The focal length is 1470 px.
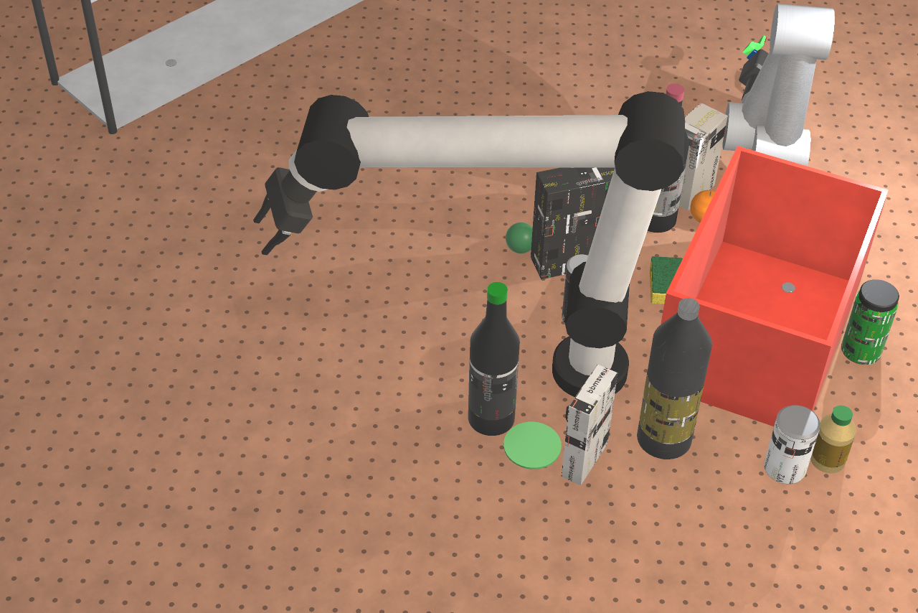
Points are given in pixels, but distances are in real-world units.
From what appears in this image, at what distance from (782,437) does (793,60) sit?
668 millimetres

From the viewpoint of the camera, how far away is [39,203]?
106.67 inches

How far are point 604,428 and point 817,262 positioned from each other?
57.8 cm

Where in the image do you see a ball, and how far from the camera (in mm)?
(519, 237), 2598 mm

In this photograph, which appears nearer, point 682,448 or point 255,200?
point 682,448

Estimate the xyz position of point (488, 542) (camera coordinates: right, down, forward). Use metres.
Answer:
(0.044, 0.355, 2.220)

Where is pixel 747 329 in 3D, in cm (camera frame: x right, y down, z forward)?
(44.2, 3.6, 225.3)

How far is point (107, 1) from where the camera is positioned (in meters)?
3.135

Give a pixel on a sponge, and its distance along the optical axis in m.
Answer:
(662,276), 2.557 m

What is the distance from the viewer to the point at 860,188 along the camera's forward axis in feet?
8.040

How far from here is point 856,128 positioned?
288.6 centimetres

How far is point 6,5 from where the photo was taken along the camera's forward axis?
122.88 inches

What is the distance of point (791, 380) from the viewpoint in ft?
7.509

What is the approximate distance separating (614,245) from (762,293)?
501mm

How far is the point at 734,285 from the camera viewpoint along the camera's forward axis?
8.489 feet

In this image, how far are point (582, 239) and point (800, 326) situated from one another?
1.314ft

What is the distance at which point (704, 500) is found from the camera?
2.277m

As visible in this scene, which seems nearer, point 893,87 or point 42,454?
point 42,454

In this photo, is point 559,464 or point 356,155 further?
point 559,464
